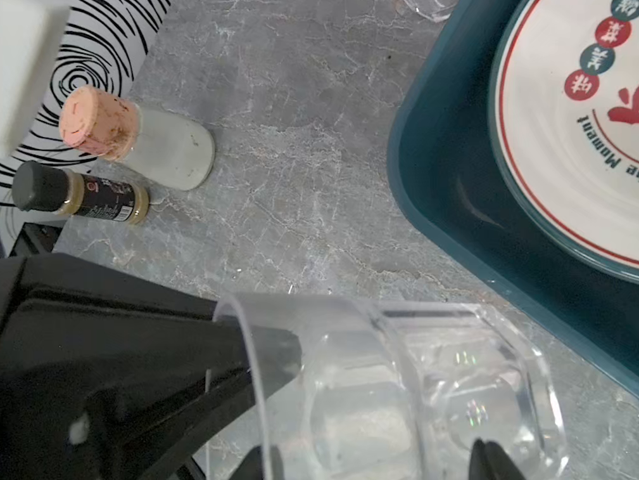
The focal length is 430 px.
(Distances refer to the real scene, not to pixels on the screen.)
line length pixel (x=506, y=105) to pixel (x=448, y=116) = 4.0 cm.
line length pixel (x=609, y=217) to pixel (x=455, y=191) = 9.7 cm.
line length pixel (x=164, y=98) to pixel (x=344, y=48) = 22.9 cm.
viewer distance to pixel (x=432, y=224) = 22.5 cm.
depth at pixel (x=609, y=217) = 20.8 cm.
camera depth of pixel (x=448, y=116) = 26.9 cm.
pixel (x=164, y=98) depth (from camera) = 49.1 cm.
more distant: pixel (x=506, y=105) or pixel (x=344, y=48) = Pixel (x=344, y=48).
